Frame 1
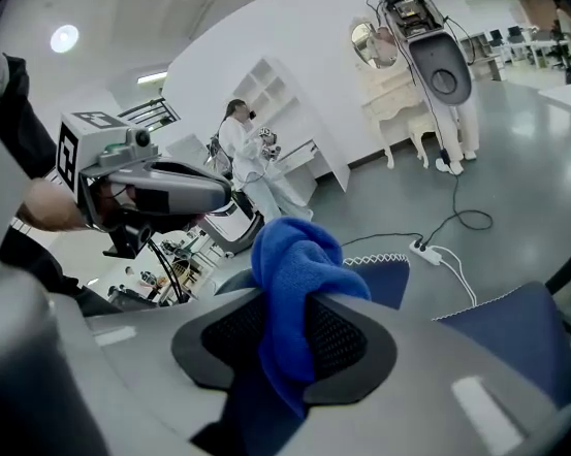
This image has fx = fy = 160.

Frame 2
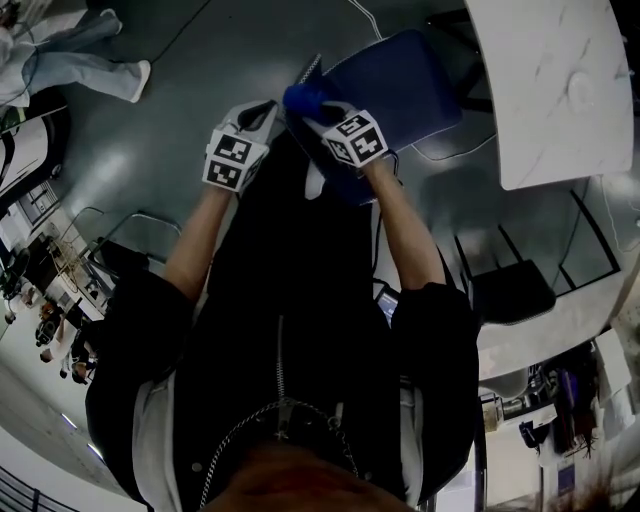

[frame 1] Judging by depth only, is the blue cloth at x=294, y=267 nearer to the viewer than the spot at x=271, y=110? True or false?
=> true
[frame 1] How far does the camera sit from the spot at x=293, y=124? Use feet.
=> 6.5 feet
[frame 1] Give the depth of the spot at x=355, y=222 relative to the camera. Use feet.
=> 4.5 feet
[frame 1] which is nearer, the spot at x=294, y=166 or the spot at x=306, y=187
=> the spot at x=294, y=166
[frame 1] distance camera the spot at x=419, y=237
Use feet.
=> 2.7 feet
